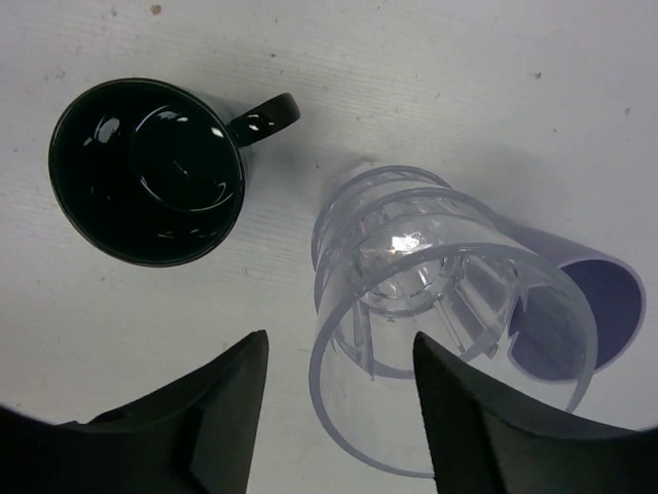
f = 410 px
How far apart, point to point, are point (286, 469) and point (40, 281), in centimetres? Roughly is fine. 27 centimetres.
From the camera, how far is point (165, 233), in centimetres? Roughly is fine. 23 centimetres.
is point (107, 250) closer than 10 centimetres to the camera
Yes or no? No.
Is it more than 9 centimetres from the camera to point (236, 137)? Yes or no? Yes.
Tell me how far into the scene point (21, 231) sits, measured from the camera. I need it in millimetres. 272 millimetres.
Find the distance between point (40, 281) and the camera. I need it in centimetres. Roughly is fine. 29 centimetres.
